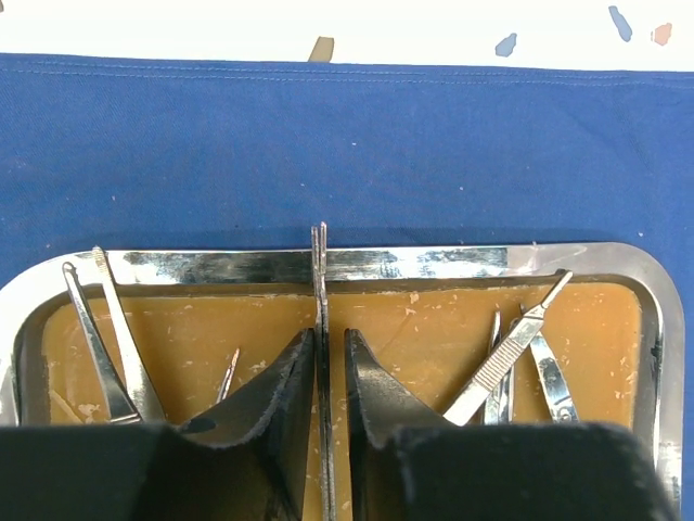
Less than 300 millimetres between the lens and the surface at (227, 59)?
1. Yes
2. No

1

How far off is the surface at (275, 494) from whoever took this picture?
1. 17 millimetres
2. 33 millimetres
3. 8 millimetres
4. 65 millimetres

4

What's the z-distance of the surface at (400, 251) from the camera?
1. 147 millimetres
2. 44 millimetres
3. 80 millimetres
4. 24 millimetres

1

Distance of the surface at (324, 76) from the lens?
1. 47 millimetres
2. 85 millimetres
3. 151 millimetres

3

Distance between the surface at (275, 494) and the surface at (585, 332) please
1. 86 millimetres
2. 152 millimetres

2

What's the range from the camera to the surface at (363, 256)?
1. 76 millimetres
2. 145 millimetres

2

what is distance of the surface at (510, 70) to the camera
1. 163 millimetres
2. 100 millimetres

1

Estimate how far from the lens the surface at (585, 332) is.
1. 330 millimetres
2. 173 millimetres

2

